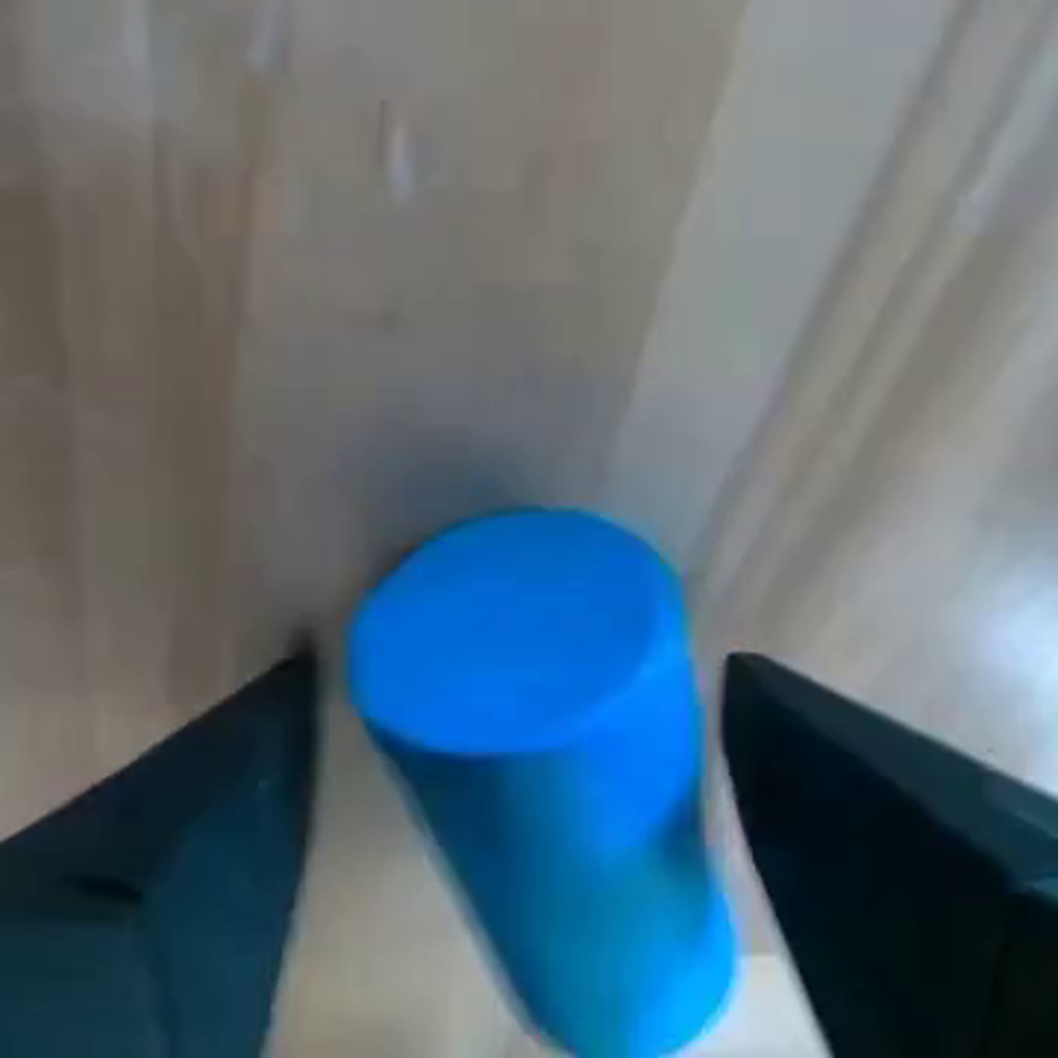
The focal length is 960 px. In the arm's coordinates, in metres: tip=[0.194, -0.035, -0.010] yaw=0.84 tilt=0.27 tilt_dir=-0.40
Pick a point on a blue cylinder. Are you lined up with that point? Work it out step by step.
Blue cylinder: pixel (556, 747)
Where the gripper would land: (530, 694)
Gap right in the picture ≈ -0.002 m
Gap up in the picture ≈ 0.019 m (measured in the arm's xy plane; from this camera angle, the point appears below the landing spot)
Picture right, in the arm's axes = (cos(yaw), sin(yaw)) = (cos(0.84), sin(0.84)) = (0.667, 0.745)
Picture up, in the arm's axes = (-sin(yaw), cos(yaw)) = (-0.745, 0.667)
Move = gap right × picture right + gap up × picture up = -0.002 × (0.667, 0.745) + 0.019 × (-0.745, 0.667) = (-0.015, 0.011) m
Goal = tip + move = (0.194, -0.035) + (-0.015, 0.011) = (0.179, -0.024) m
Length of the move = √((-0.015)² + 0.011²) = 0.019 m
Lined up (within 0.02 m)? 0.019 < 0.02, so yes
